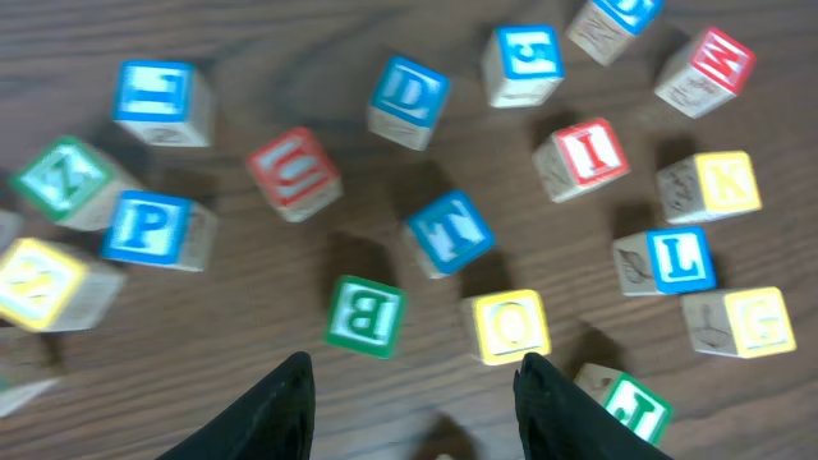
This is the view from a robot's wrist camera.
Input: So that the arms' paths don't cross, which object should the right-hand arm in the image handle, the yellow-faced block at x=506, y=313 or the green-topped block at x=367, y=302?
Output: the yellow-faced block
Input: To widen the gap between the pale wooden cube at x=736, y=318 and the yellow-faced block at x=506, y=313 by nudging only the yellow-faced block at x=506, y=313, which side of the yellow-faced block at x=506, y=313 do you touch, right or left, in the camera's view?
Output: right
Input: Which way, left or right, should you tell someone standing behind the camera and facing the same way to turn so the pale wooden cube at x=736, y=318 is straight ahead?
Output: right
